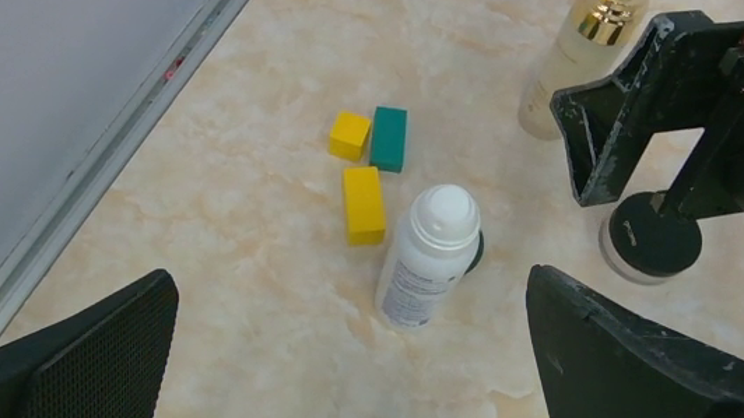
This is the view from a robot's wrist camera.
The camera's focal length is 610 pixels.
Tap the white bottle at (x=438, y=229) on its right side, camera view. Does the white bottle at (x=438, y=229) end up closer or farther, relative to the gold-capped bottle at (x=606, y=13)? farther
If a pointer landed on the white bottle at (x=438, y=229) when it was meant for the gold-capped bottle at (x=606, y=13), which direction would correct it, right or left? right
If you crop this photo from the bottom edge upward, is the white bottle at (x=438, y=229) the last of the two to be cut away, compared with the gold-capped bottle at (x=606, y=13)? no
